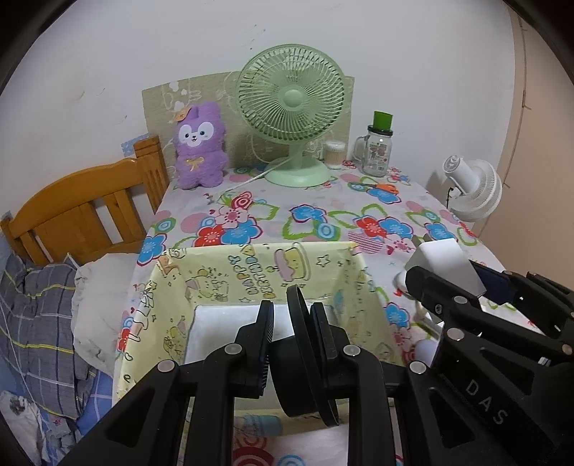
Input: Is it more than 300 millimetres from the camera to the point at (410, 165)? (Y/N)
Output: Y
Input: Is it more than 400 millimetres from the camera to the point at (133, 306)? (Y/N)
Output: N
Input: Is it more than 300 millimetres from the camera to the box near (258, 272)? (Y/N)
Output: N
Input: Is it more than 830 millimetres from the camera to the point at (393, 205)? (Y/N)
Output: N
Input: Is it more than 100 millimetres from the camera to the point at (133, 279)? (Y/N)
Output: Y
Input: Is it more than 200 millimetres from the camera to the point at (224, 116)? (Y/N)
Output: Y
